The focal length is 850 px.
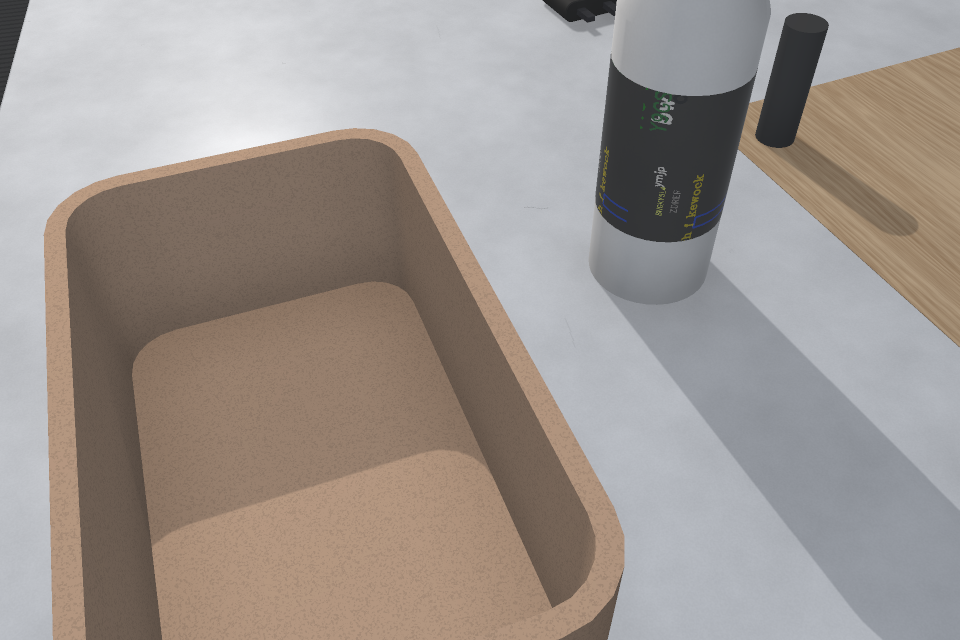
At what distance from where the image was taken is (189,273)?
0.384 m

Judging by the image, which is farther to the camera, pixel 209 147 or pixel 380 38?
pixel 380 38

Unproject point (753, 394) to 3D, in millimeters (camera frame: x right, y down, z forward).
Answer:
(121, 33, 377)

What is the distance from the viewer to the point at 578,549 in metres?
0.254

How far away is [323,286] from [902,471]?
0.885 ft

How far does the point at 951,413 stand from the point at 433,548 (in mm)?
230

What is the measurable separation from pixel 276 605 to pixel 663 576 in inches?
5.58

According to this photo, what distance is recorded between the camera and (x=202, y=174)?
35.3 cm

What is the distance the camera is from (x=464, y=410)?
36.5cm

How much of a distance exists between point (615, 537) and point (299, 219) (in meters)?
0.220

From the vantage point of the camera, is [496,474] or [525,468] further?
[496,474]

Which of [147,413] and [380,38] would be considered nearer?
[147,413]

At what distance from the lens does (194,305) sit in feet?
1.304

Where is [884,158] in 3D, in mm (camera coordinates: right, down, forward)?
(236, -94, 498)

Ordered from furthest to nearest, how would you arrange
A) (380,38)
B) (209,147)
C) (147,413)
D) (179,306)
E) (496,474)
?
(380,38), (209,147), (179,306), (147,413), (496,474)

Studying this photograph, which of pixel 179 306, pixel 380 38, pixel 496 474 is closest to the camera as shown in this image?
pixel 496 474

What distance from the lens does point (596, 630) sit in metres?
0.225

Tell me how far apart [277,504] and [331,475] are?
24 mm

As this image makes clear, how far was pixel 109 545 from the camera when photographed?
26.1 centimetres

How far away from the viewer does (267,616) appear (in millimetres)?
304

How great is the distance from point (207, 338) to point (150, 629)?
14.9 cm

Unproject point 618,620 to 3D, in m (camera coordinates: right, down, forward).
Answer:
(0.050, 0.107, 0.305)

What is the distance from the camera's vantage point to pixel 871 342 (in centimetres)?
39.8
